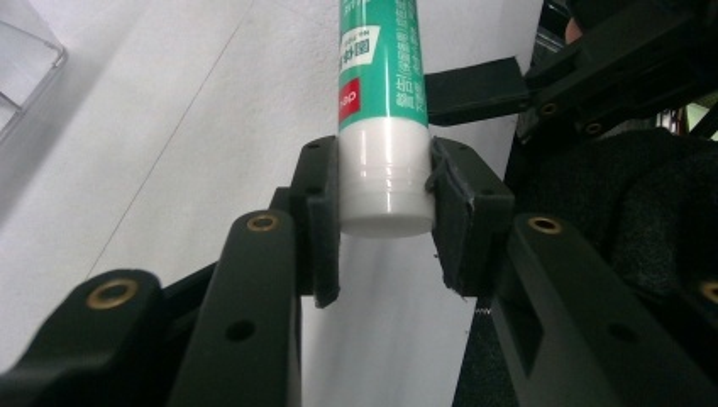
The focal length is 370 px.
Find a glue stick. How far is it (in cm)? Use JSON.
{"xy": [385, 139], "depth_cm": 8.4}
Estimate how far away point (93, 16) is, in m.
0.21
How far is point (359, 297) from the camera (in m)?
0.20
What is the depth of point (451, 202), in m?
0.08
